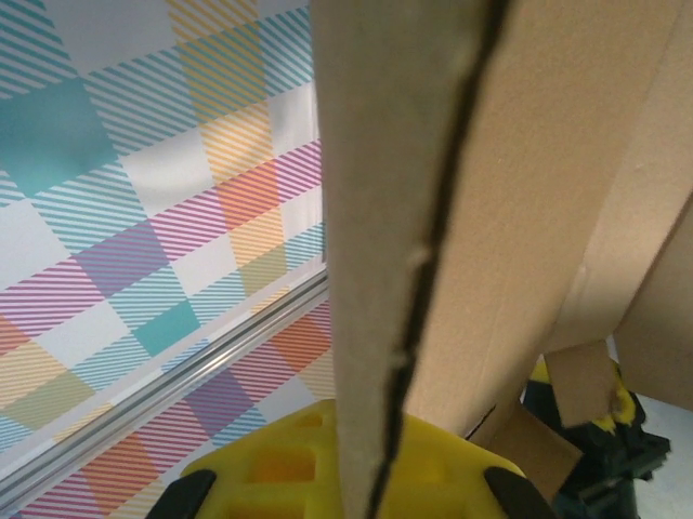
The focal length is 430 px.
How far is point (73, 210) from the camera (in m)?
0.422
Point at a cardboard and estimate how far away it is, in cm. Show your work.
Pixel: (580, 370)
Opposite edges: (575, 346), (594, 420)
Size in the image = √((594 - 575)² + (420 - 346)²) = 76 px
True size ≈ 4.8 cm
Depth = focal length × true size / size in the image = 430 × 4.8 / 76 = 27.2 cm
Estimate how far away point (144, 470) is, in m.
0.655
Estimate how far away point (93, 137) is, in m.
0.390
